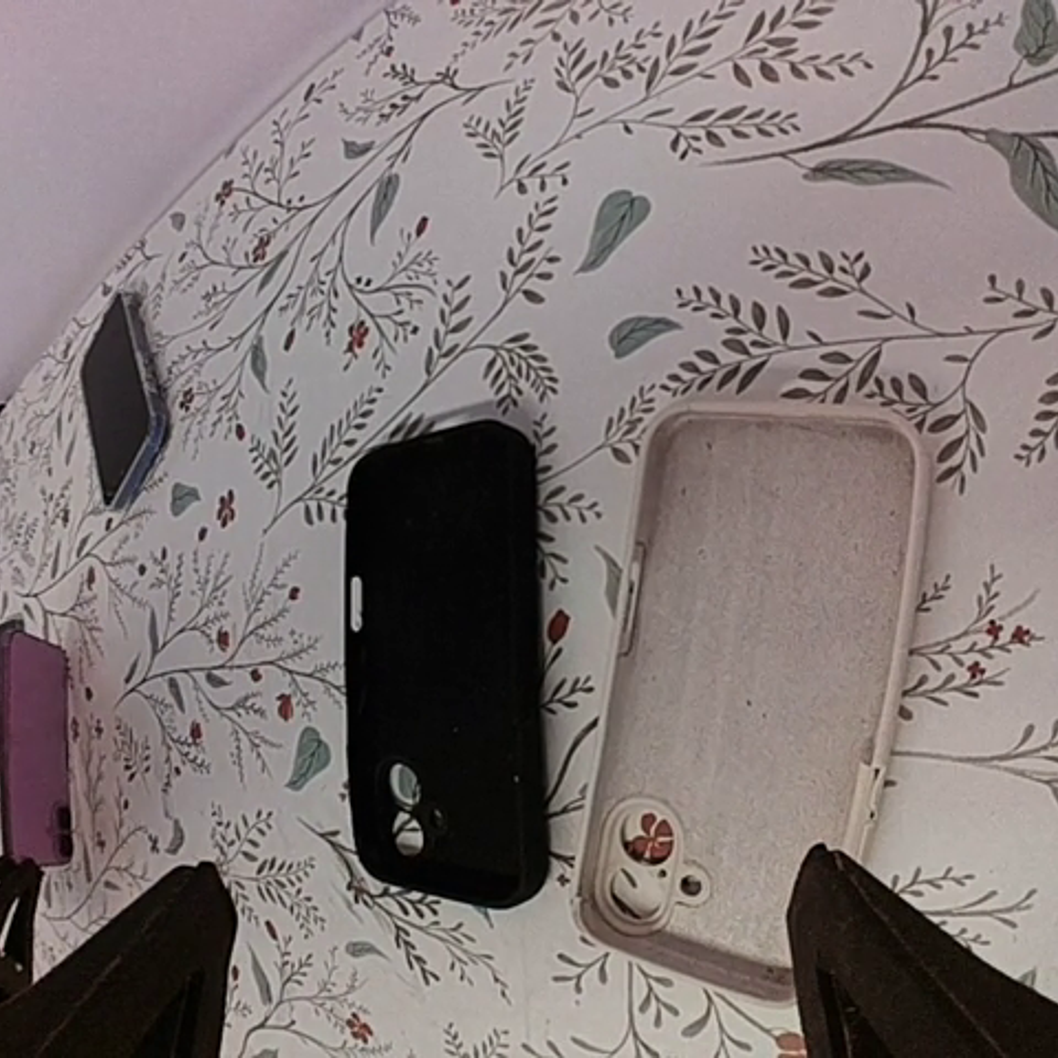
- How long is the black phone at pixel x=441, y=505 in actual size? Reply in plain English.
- In the real world, the longest dimension of the black phone at pixel x=441, y=505 is about 15.2 cm.
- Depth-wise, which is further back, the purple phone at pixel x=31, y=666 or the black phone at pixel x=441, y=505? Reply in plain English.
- Checking the purple phone at pixel x=31, y=666 against the black phone at pixel x=441, y=505, the farther from the camera turns out to be the purple phone.
